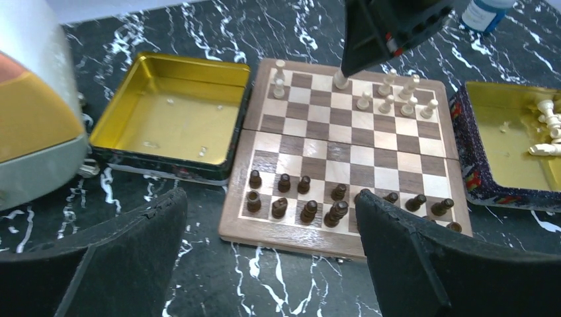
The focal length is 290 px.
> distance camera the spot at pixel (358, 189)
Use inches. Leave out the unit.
13.7
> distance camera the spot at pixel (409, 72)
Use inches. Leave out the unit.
19.1
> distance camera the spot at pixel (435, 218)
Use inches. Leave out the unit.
13.1
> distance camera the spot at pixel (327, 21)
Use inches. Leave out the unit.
21.4
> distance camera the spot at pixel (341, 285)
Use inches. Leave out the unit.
12.5
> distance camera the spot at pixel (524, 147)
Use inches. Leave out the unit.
16.2
